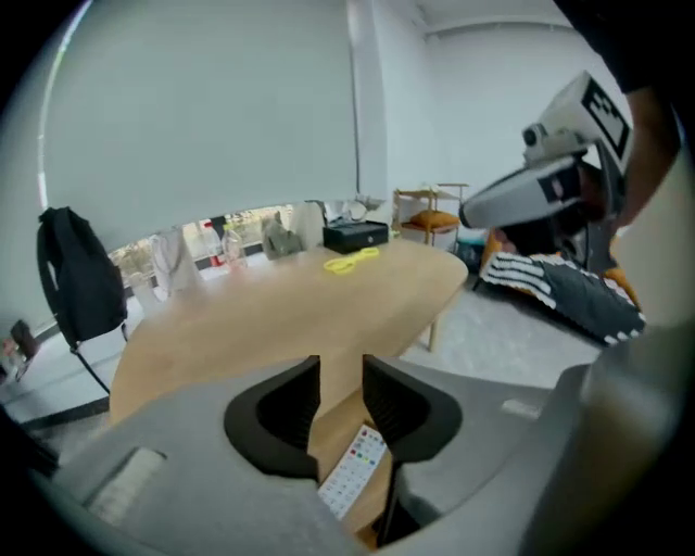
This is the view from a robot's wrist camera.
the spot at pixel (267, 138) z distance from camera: 62 cm
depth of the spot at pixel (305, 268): 49 cm
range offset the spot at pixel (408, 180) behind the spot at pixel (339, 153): 15 cm
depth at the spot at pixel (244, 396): 5 cm
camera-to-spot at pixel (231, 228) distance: 57 cm
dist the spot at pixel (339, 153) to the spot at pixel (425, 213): 73 cm
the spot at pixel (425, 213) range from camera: 110 cm
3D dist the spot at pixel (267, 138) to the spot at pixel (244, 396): 98 cm
